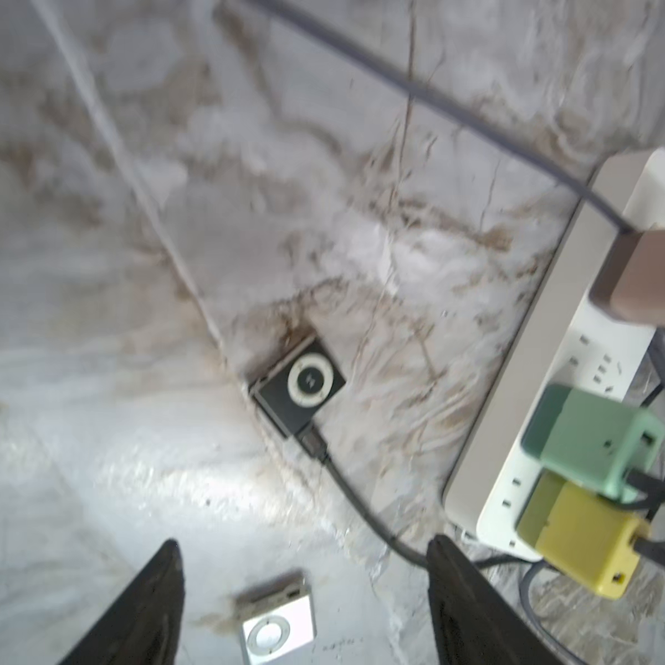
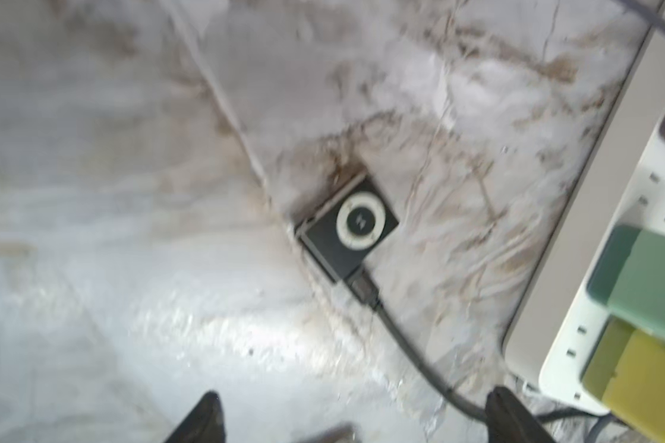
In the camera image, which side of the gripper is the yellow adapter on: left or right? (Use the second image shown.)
right
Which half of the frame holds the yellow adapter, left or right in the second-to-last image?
right
